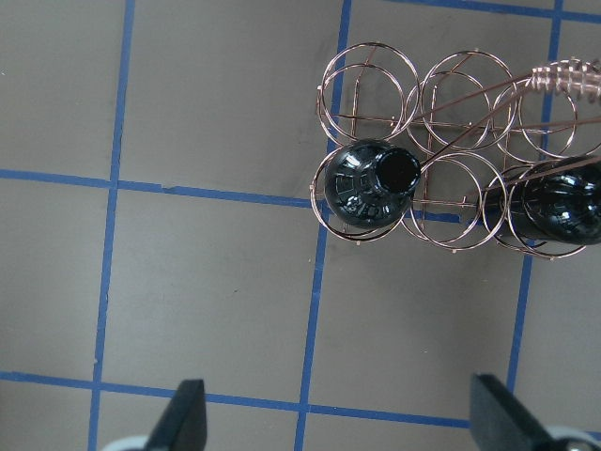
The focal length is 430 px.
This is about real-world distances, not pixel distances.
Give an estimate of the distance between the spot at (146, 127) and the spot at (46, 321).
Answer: 0.256 metres
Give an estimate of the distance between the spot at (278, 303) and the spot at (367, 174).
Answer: 0.268 metres
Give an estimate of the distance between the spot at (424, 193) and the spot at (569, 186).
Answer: 0.175 metres
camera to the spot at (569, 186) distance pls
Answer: 0.332 metres
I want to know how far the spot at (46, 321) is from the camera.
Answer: 0.507 metres
